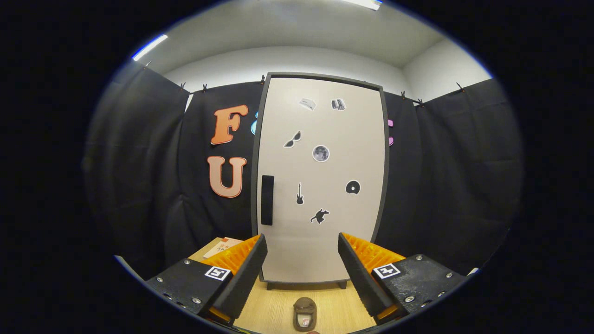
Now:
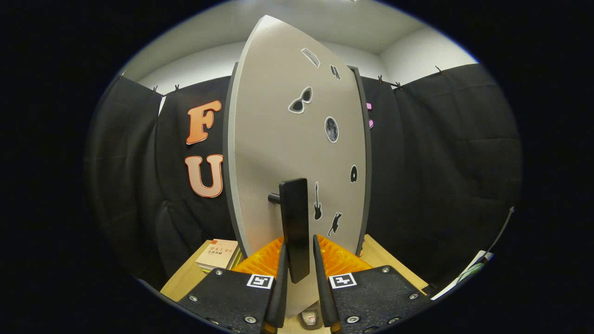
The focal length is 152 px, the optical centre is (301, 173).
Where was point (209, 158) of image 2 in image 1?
[231, 160]
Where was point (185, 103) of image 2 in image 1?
[212, 104]
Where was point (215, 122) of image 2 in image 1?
[240, 126]
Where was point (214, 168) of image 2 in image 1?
[236, 170]
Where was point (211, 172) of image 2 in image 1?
[232, 173]
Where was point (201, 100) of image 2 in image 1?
[228, 103]
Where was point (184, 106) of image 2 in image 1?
[212, 106]
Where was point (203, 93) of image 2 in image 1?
[231, 96]
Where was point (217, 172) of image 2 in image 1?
[238, 174]
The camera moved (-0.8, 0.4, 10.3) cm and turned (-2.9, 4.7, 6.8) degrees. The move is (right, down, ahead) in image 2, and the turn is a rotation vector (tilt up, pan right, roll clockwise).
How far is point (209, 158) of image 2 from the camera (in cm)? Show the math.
In image 1: (231, 160)
Lens distortion: too large to triangulate
Depth by eye ≈ 77.0 cm
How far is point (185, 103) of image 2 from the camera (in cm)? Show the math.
In image 1: (212, 104)
Lens distortion: too large to triangulate
Depth by eye ≈ 71.2 cm
